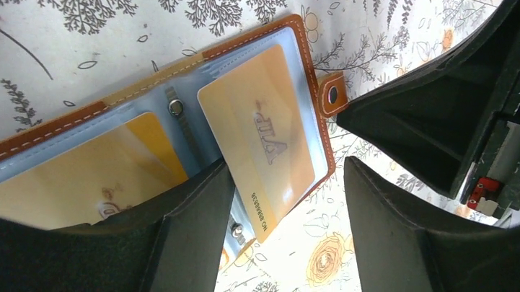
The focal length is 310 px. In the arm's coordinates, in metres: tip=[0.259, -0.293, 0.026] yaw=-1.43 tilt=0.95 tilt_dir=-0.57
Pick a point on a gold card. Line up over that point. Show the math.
Gold card: at (249, 104)
Spot straight below the gripper: (276, 156)
Error right in the picture ≈ -0.015 m
Error up in the picture ≈ 0.028 m
Picture right, in the arm's axes = (cos(yaw), sin(yaw)) = (cos(-1.43), sin(-1.43)) = (0.140, -0.990)
Picture up, in the arm's axes = (-sin(yaw), cos(yaw)) = (0.990, 0.140)
Move = error right · picture right + error up · picture up = -0.015 · (0.140, -0.990) + 0.028 · (0.990, 0.140) = (0.026, 0.019) m
Goal = tip + move = (0.259, -0.293) + (0.026, 0.019) = (0.285, -0.274) m
Length of the move = √(0.026² + 0.019²) = 0.032 m
Lined up before moving (within 0.02 m)? 0.032 ≥ 0.02, so no
